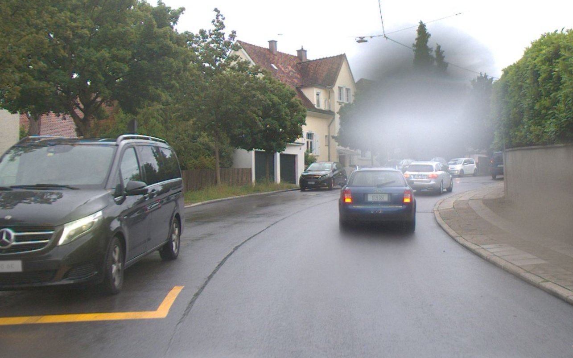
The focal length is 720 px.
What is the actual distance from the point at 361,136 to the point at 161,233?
42.5 m

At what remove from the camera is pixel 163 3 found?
23.0 m

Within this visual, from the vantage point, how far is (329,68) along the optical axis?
2320 inches

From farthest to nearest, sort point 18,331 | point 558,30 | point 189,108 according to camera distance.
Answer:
point 189,108
point 558,30
point 18,331

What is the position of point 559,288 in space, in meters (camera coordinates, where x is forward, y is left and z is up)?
(8.54, -3.30, -1.27)

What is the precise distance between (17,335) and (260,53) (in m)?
52.0

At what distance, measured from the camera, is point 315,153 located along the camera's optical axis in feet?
185

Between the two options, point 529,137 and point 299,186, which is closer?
point 529,137

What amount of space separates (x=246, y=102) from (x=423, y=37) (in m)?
38.9

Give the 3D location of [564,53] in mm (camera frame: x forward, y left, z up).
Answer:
(13724, -5467, 2348)

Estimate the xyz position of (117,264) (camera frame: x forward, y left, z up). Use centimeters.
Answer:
(860, 196, -94)

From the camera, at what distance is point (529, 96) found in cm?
1697

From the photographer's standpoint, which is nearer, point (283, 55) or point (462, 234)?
point (462, 234)

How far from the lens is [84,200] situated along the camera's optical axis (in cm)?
847

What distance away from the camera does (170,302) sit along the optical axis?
26.8 feet

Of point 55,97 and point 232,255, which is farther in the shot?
point 55,97

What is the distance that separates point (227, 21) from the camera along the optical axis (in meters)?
33.3

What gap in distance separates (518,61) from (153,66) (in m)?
10.2

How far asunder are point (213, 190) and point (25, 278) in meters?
24.5

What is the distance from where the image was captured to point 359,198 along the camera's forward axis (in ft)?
49.8

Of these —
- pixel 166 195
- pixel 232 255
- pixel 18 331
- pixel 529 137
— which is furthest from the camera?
pixel 529 137

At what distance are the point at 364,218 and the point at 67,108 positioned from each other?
44.2 feet

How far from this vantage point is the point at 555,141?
1549cm
